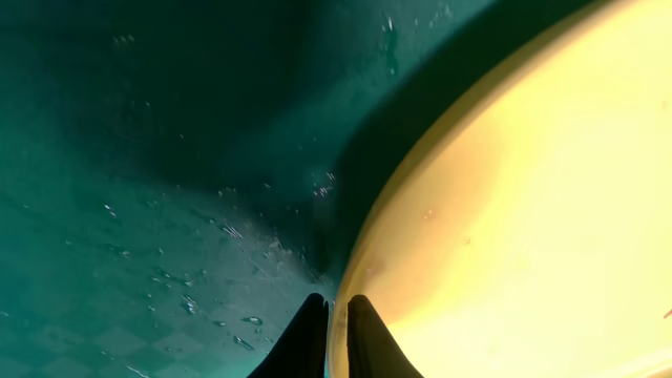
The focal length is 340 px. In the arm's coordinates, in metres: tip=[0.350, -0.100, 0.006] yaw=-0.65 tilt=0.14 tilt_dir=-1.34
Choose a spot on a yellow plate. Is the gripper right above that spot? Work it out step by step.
Yellow plate: at (509, 268)
Where the gripper would land: (331, 282)
Offset right in the picture ≈ 0.058 m
Offset up in the picture ≈ -0.001 m
Picture right, in the arm's axes = (cos(yaw), sin(yaw)) = (cos(-0.65), sin(-0.65)) = (0.796, -0.605)
Picture up, in the arm's axes = (-sin(yaw), cos(yaw)) = (0.605, 0.796)
Move = offset right * picture right + offset up * picture up = 0.058 * (0.796, -0.605) + (-0.001) * (0.605, 0.796) = (0.046, -0.036) m
New position = tip + move = (0.350, -0.100) + (0.046, -0.036) = (0.396, -0.136) m
Length of the move = sqrt(0.046^2 + (-0.036)^2) = 0.058 m
Lined up (within 0.02 m)? 0.058 >= 0.02, so no
